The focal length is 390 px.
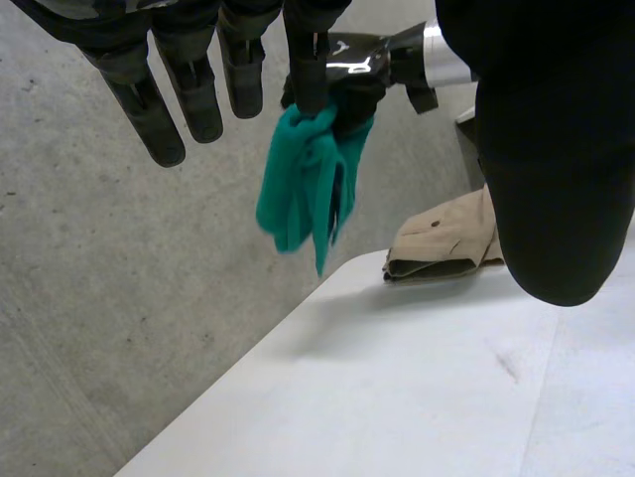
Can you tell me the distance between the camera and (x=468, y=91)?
1854 millimetres

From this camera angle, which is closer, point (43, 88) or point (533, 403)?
point (533, 403)

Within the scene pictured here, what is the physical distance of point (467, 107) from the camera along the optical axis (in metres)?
1.804

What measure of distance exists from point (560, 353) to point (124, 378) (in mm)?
596

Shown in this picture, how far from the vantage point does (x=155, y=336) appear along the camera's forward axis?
0.652m

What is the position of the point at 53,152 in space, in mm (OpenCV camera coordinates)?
(-413, -139, 600)

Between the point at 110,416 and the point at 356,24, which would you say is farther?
the point at 356,24

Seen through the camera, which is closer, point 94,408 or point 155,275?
point 94,408

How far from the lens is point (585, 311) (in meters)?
0.401

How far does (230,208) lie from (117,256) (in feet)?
0.802

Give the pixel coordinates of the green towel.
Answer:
[309,179]

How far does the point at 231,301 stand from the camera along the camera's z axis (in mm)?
766

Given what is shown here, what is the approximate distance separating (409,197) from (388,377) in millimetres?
920

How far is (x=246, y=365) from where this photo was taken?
706mm

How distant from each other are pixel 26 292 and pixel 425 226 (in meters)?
0.639

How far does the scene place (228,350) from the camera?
741 mm

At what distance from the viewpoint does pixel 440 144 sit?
5.032 feet

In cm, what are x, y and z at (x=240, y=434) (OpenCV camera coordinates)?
(-10.1, 24.9, 50.0)
